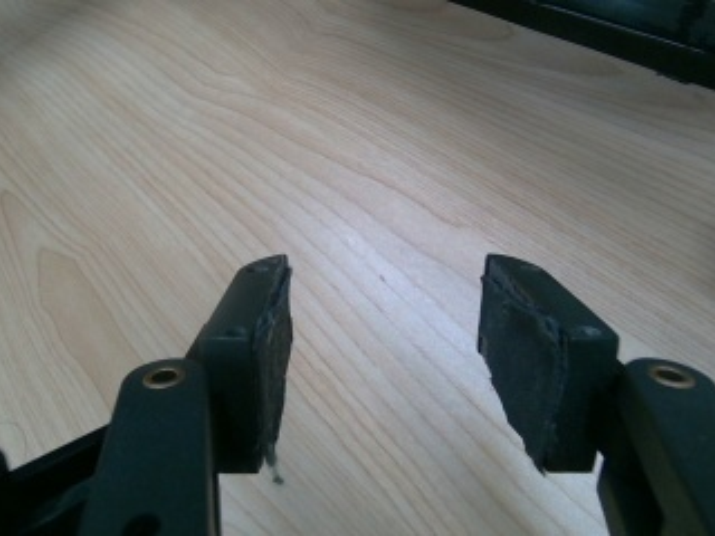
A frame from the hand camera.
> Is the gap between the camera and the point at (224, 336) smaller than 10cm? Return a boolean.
true
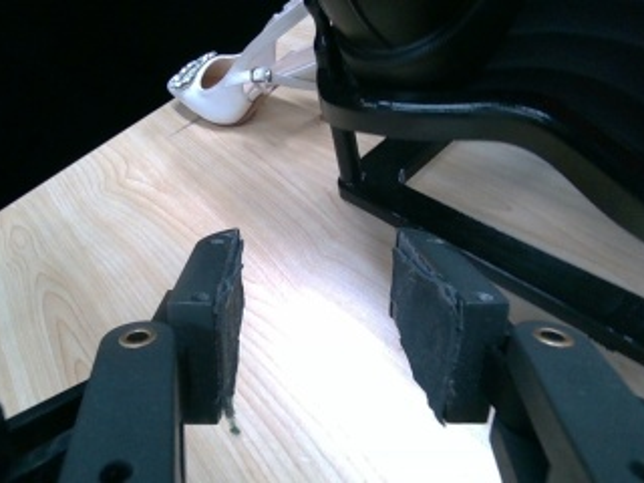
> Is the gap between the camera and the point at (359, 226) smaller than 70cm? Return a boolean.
true
